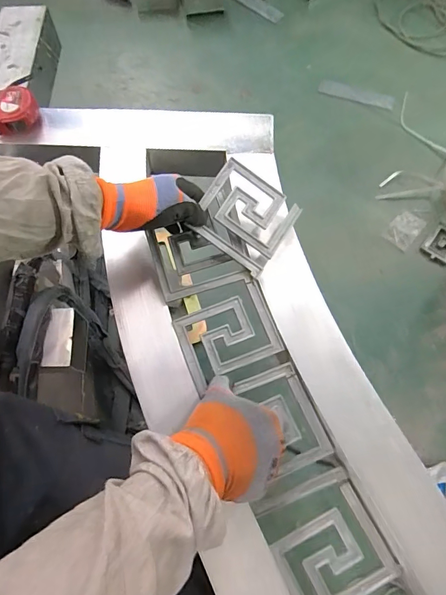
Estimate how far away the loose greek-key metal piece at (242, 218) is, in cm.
51.0
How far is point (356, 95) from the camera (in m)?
1.294
